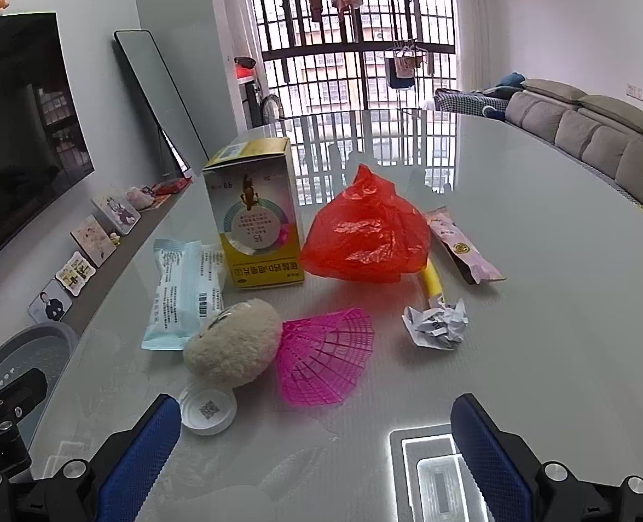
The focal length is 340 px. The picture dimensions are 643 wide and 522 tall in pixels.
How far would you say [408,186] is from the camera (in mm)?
471

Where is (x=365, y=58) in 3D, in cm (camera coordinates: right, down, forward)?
(51.5, -242.9, 345.1)

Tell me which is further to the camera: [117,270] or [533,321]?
[117,270]

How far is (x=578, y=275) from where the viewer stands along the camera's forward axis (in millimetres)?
277

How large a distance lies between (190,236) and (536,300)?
400mm

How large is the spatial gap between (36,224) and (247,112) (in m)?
2.328

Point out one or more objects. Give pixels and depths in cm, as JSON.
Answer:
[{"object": "crumpled paper", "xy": [436, 326], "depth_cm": 21.6}]

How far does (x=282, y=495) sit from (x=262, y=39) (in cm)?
419.7

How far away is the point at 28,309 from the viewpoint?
0.778m

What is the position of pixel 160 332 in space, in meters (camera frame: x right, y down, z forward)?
(-0.124, 0.051, 0.233)

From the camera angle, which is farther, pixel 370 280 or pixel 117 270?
pixel 117 270

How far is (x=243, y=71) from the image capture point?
281.4 centimetres

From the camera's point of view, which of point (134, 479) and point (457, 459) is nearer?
point (134, 479)

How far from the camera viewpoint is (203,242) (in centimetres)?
39.4

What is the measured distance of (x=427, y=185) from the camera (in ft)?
1.557

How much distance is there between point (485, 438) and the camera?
78 millimetres

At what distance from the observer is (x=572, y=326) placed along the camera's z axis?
0.223m

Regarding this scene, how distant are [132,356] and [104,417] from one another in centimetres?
6.3
